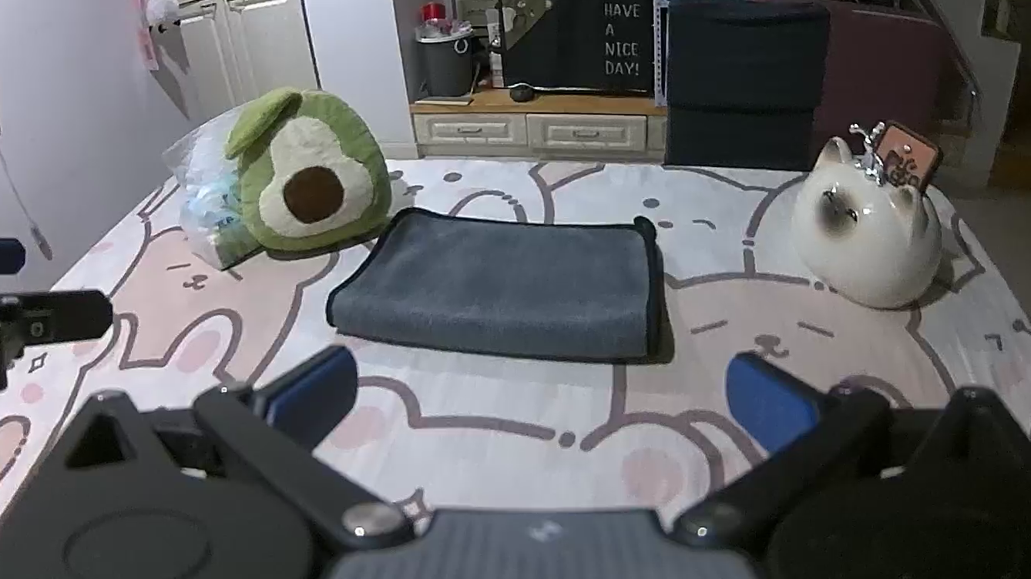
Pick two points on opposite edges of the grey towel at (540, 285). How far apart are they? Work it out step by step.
Physical size ~ 30.5 cm
Endpoints: (349, 278), (661, 290)
Size in pixels = sqrt((661 - 349)**2 + (290 - 278)**2) = 312 px
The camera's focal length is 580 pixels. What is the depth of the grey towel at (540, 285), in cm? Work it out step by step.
Distance from the camera = focal length * physical size / size in pixels = 580 * 30.5 / 312 = 56.7 cm
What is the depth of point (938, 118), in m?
1.98
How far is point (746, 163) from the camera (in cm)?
138.0
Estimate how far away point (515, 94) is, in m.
2.36
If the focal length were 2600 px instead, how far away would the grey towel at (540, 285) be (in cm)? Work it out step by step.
Distance from the camera = focal length * physical size / size in pixels = 2600 * 30.5 / 312 = 254.2 cm
